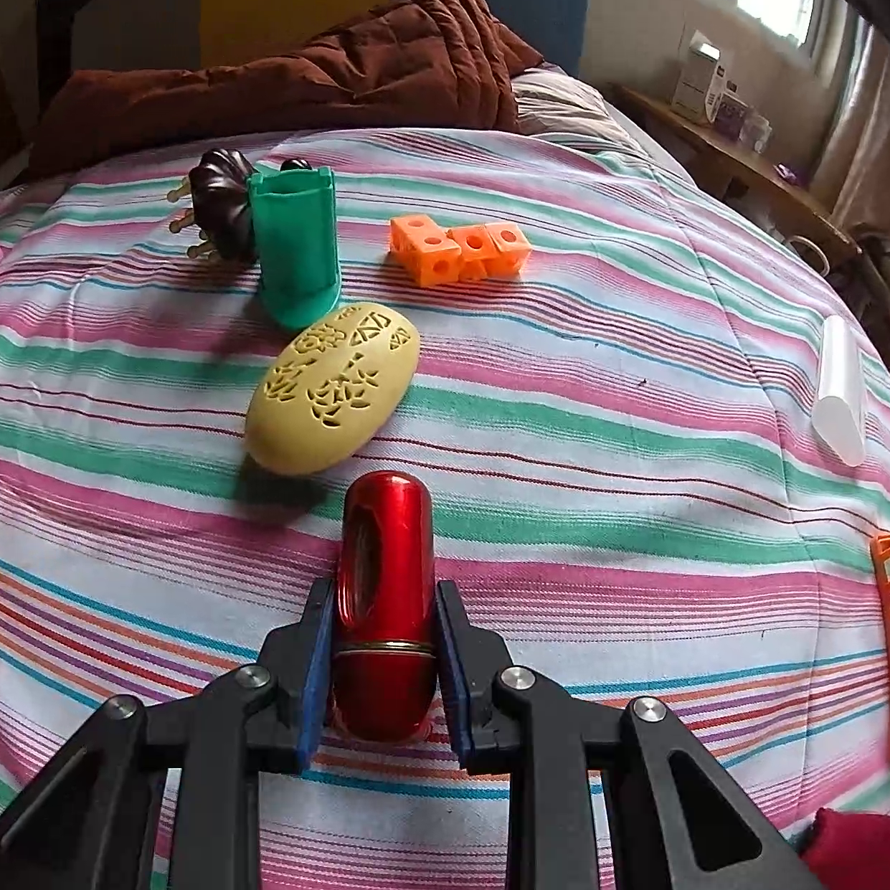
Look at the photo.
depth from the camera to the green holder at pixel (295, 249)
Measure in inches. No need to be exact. 6 inches
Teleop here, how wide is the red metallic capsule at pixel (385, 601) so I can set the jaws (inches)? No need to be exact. 1 inch
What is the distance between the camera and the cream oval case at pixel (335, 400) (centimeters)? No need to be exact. 13 centimeters
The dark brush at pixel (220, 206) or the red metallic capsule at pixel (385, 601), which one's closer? The red metallic capsule
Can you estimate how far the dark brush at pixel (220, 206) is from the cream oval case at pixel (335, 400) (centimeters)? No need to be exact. 11 centimeters
